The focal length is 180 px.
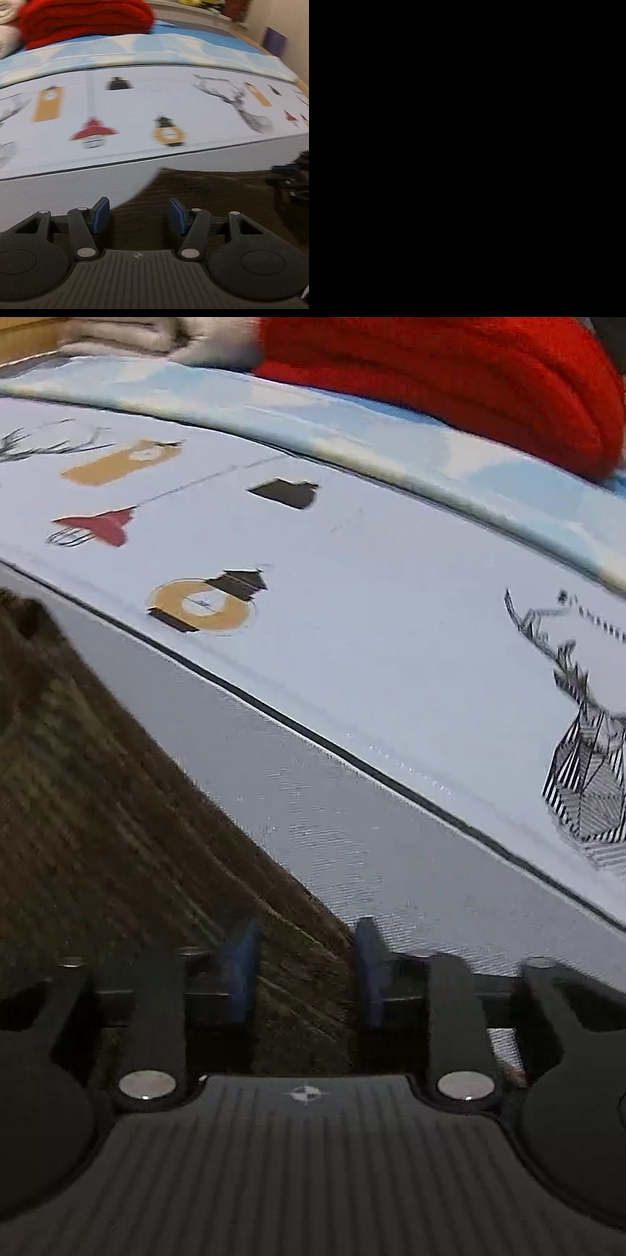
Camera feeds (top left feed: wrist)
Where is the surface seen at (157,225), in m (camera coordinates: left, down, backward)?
(-0.005, 0.085, -0.199)

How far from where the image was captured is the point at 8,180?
0.219m

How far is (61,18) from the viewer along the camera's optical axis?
0.462m

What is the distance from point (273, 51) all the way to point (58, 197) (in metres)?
1.630

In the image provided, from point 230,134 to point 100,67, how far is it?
1.280 ft

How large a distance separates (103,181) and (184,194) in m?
0.118

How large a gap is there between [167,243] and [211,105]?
33.9 cm

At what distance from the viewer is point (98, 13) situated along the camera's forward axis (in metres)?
0.502

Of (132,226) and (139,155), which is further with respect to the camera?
(139,155)

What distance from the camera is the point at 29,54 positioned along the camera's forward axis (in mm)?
480

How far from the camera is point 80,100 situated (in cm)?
34.9

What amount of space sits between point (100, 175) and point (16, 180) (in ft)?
0.480

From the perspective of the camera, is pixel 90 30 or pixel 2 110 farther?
pixel 90 30

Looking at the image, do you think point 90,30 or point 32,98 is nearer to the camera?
point 32,98

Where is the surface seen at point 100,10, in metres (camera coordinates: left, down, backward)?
(0.193, -0.559, -0.489)

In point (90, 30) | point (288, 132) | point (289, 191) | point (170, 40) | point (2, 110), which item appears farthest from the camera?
point (170, 40)

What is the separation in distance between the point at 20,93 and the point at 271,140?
2.160ft

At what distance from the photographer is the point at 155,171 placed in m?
0.275

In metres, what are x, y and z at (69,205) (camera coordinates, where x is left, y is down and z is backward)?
(0.118, 0.071, -0.220)

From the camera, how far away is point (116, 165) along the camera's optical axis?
0.888 feet

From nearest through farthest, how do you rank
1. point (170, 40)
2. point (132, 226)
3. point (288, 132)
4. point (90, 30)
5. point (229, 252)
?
point (229, 252)
point (132, 226)
point (288, 132)
point (90, 30)
point (170, 40)

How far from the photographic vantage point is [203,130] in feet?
1.145

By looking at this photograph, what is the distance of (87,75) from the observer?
0.416 meters
